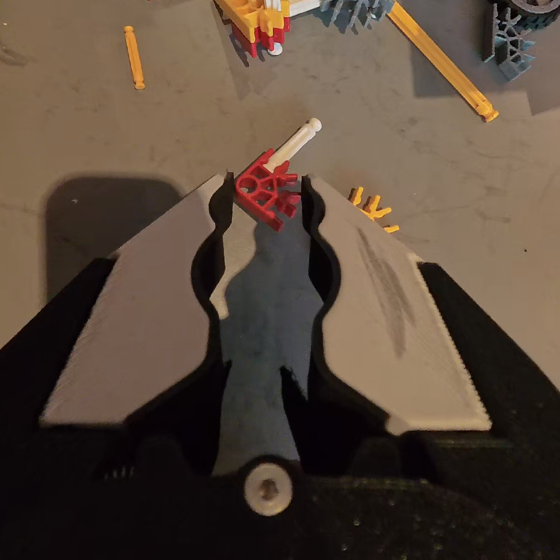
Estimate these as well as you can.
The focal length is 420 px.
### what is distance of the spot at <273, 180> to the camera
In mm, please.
Estimated at 149 mm.

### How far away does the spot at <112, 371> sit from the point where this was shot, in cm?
Approximately 7.2 cm.

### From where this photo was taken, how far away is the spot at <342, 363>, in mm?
Approximately 75 mm.

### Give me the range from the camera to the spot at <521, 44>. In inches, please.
Looks like 7.3 in.

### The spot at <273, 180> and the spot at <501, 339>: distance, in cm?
roughly 9.4 cm

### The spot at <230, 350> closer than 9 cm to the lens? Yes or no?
No.

